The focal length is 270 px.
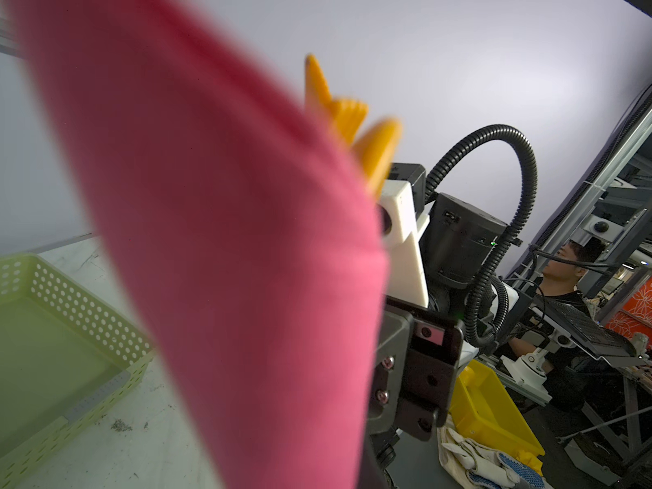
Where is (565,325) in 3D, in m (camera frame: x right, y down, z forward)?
(0.514, 0.162, 0.598)

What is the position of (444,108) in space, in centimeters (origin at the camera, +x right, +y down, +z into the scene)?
(25.8, -27.8, 59.9)

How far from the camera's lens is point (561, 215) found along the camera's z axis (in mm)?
631

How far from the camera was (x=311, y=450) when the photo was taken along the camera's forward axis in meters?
0.066

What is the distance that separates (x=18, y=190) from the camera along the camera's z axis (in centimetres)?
51.8

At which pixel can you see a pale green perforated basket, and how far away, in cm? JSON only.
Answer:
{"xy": [23, 338], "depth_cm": 43.0}

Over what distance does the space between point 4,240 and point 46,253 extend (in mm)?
65

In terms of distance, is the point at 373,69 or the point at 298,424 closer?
the point at 298,424

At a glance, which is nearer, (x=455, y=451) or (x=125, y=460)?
(x=125, y=460)

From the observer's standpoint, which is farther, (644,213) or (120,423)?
(644,213)

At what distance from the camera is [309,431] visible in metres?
0.075

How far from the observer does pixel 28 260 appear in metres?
0.464

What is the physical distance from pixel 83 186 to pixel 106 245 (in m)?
0.015

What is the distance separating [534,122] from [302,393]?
74.7 cm

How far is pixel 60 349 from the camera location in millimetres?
442

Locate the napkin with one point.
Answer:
(235, 254)

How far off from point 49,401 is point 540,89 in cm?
99.5

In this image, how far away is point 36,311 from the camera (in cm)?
47.2

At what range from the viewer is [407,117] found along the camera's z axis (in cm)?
61.2
